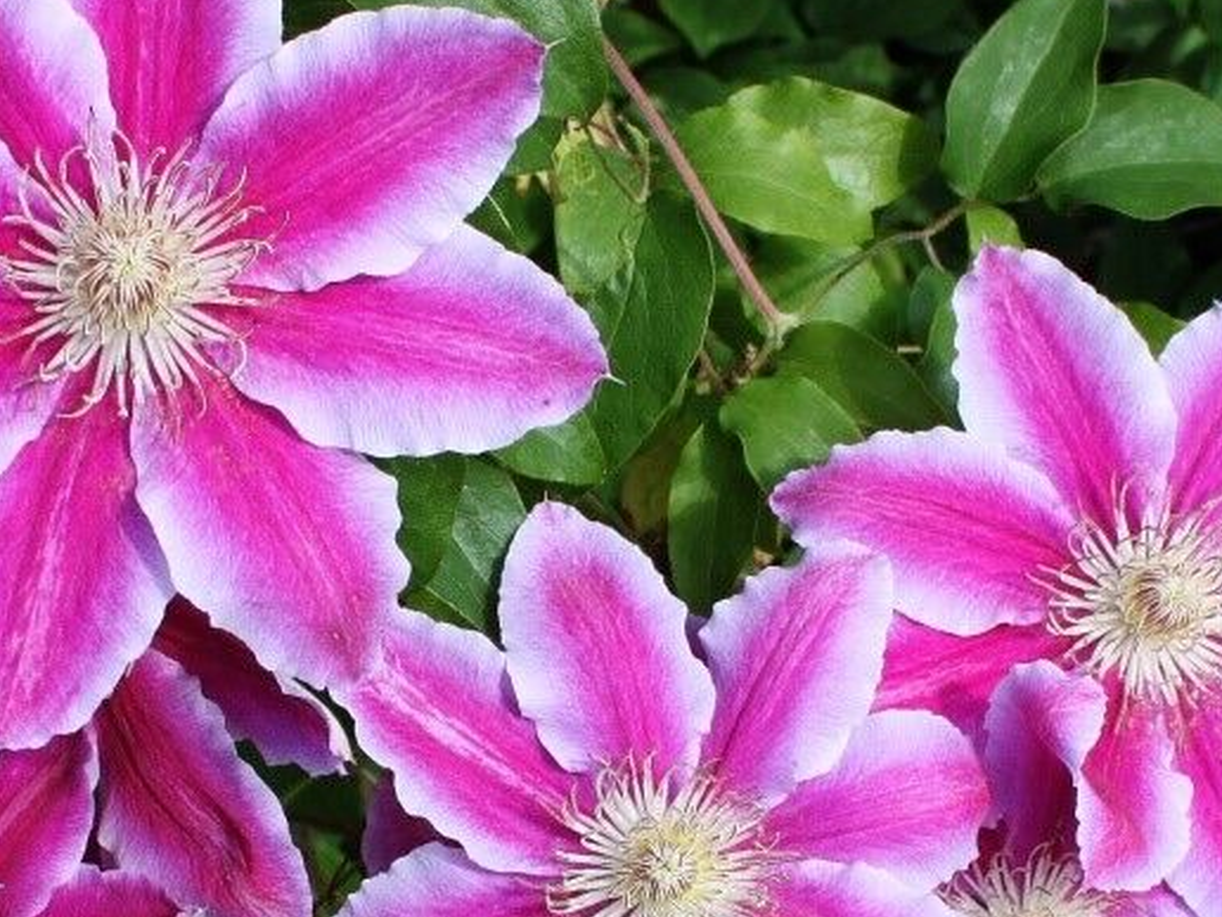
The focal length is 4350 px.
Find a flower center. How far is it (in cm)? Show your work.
Location: (131, 273)
Opposite edges: (91, 389), (178, 162)
Size in pixels = sqrt((178 - 91)**2 + (389 - 162)**2) = 243 px
True size ~ 4.3 cm
Depth = focal length * true size / size in pixels = 4350 * 4.3 / 243 = 77.0 cm
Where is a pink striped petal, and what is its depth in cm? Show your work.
Location: (427, 354)
Opposite edges: (242, 368), (597, 342)
Size in pixels = sqrt((597 - 242)**2 + (368 - 342)**2) = 356 px
True size ~ 6.3 cm
Depth = focal length * true size / size in pixels = 4350 * 6.3 / 356 = 77.0 cm
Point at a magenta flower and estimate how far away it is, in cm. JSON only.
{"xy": [131, 280], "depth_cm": 76.2}
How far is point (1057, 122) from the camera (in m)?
0.876
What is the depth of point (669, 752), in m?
0.799
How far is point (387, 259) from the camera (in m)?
0.770
